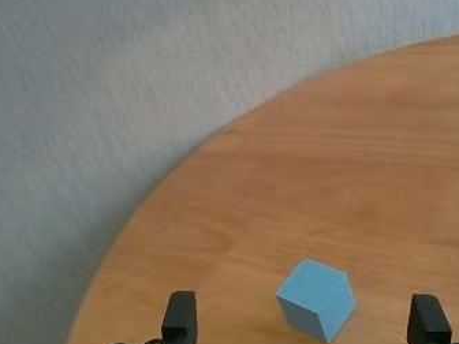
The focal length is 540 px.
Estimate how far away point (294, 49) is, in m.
0.553
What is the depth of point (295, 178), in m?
0.440
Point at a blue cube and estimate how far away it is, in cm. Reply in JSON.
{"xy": [317, 301], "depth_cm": 29.5}
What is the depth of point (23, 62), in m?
0.420
